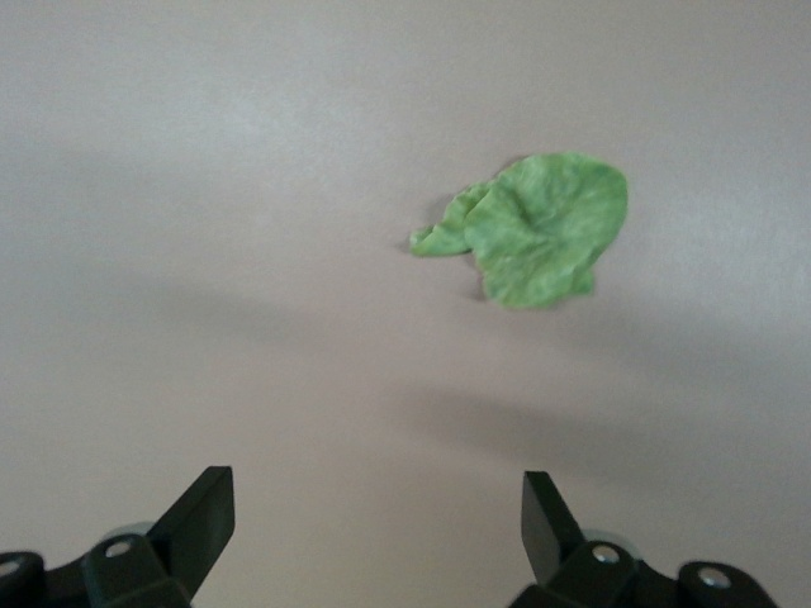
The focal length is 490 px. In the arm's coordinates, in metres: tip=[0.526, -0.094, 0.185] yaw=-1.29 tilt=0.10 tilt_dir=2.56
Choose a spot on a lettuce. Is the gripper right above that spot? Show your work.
Lettuce: pixel (540, 229)
Where the gripper would land: (415, 355)
Gap right in the image: about 0.084 m
Gap up in the image: about 0.087 m
Image right, in the arm's axes = (cos(yaw), sin(yaw)) = (cos(-1.29), sin(-1.29)) = (0.277, -0.961)
Image up, in the arm's axes = (-sin(yaw), cos(yaw)) = (0.961, 0.277)
Move = gap right * image right + gap up * image up = 0.084 * (0.277, -0.961) + 0.087 * (0.961, 0.277) = (0.107, -0.057) m
Goal = tip + move = (0.526, -0.094) + (0.107, -0.057) = (0.633, -0.151) m
Distance to move = sqrt(0.107^2 + (-0.057)^2) = 0.121 m
Lined up (within 0.02 m)? 0.121 >= 0.02, so no
